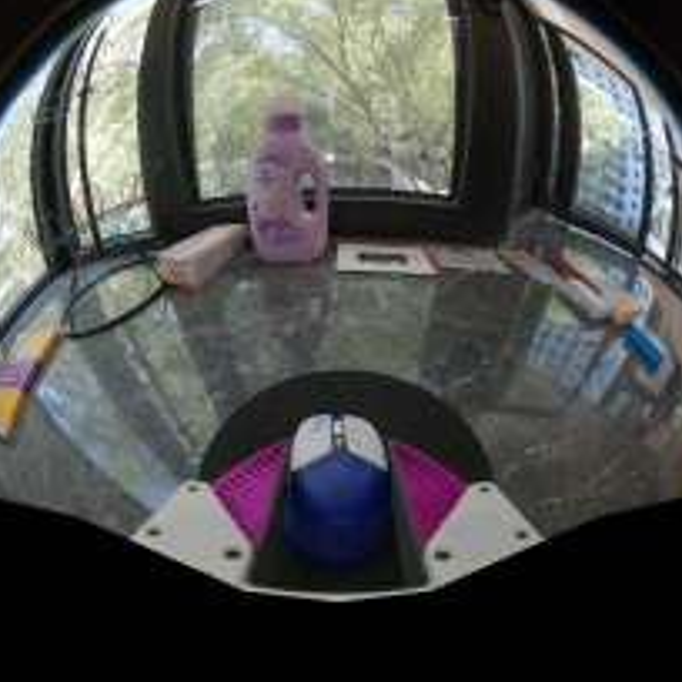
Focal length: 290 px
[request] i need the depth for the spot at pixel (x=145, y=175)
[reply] 427 mm
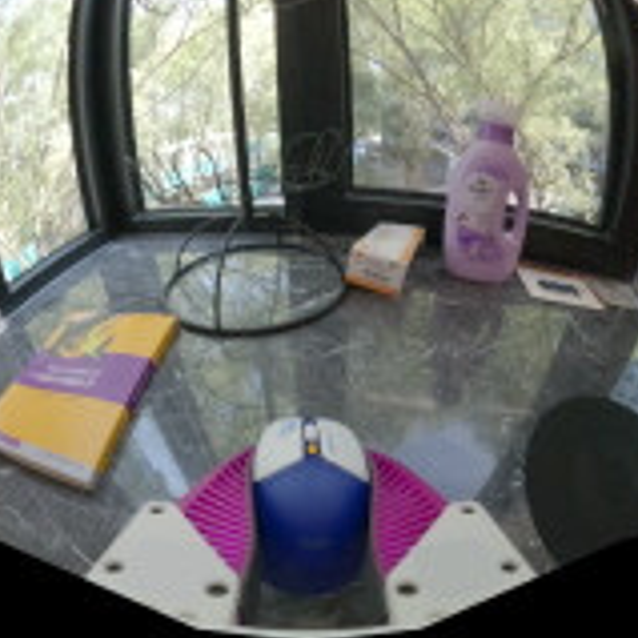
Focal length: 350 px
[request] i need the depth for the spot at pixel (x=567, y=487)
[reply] 204 mm
